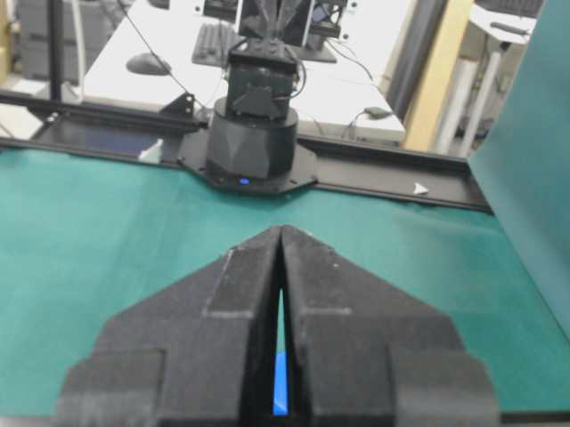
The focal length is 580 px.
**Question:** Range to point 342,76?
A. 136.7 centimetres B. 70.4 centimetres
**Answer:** A

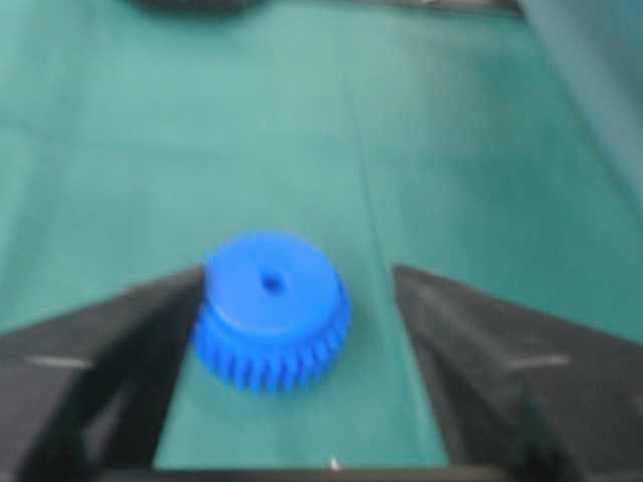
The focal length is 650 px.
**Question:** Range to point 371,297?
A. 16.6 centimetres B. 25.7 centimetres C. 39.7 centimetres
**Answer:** C

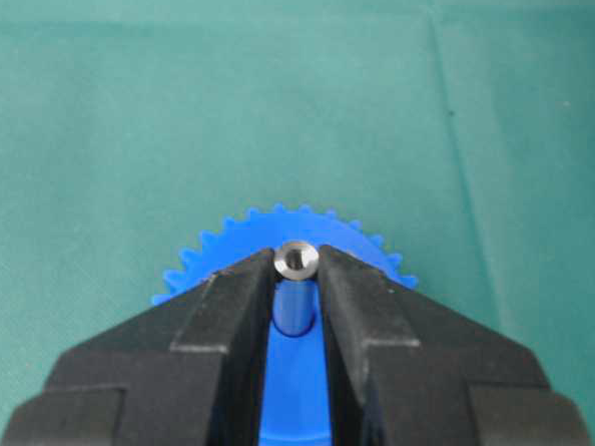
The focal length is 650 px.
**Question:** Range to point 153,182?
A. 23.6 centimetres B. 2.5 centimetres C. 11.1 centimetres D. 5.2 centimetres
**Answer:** A

